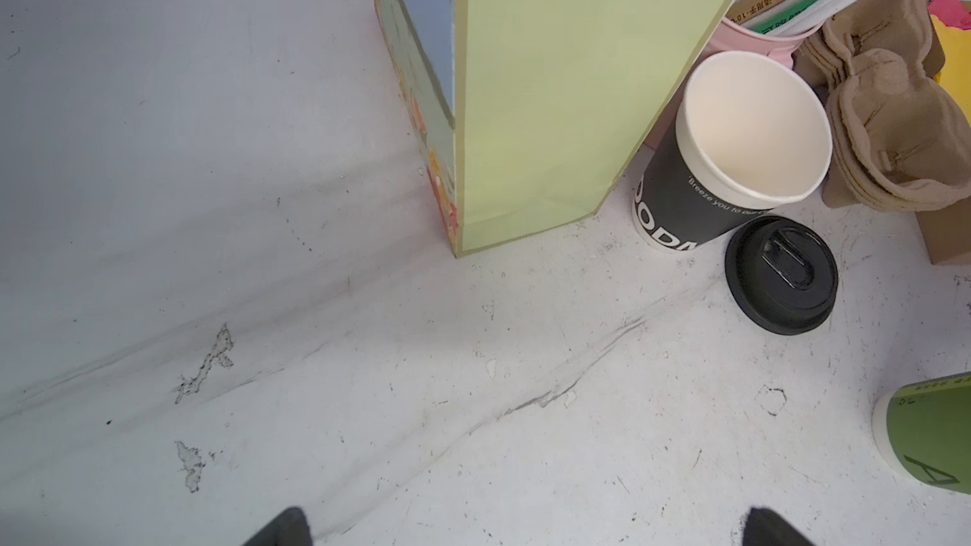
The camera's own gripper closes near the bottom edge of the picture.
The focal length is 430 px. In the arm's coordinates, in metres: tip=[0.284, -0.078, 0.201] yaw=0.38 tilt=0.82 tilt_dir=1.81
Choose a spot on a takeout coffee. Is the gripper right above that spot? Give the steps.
Takeout coffee: pixel (966, 449)
Going straight down, the gripper lands at: (483, 483)
Offset right in the image ≈ 0.287 m
Offset up in the image ≈ 0.017 m
Image right, in the arm's axes = (cos(yaw), sin(yaw)) = (cos(0.38), sin(0.38)) = (0.929, 0.371)
Image up, in the arm's axes = (-sin(yaw), cos(yaw)) = (-0.371, 0.929)
Move = offset right × image right + offset up × image up = 0.287 × (0.929, 0.371) + 0.017 × (-0.371, 0.929) = (0.260, 0.122) m
New position = tip + move = (0.284, -0.078) + (0.260, 0.122) = (0.544, 0.044) m
Distance to move = √(0.260² + 0.122²) = 0.287 m
Lined up (within 0.02 m)? 0.287 ≥ 0.02, so no
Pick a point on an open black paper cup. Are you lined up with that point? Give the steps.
Open black paper cup: pixel (680, 204)
Going straight down, the gripper lands at: (483, 483)
Offset right in the image ≈ 0.112 m
Offset up in the image ≈ 0.152 m
Image right, in the arm's axes = (cos(yaw), sin(yaw)) = (cos(0.38), sin(0.38)) = (0.929, 0.371)
Image up, in the arm's axes = (-sin(yaw), cos(yaw)) = (-0.371, 0.929)
Move = offset right × image right + offset up × image up = 0.112 × (0.929, 0.371) + 0.152 × (-0.371, 0.929) = (0.048, 0.183) m
New position = tip + move = (0.284, -0.078) + (0.048, 0.183) = (0.332, 0.105) m
Distance to move = √(0.048² + 0.183²) = 0.189 m
Lined up (within 0.02 m)? 0.189 ≥ 0.02, so no
